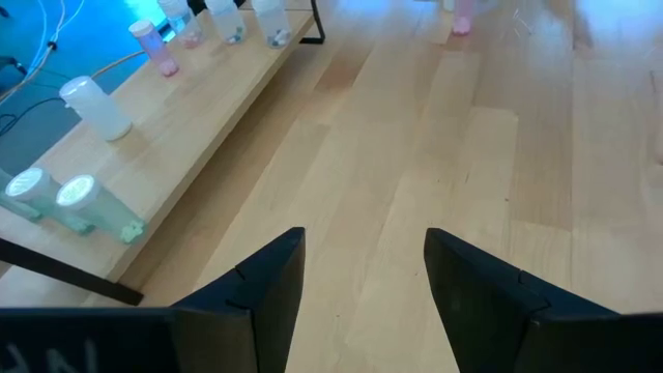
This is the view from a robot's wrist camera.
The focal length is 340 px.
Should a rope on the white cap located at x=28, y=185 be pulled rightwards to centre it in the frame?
yes
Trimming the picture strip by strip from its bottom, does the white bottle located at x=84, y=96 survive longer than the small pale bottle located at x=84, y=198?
yes
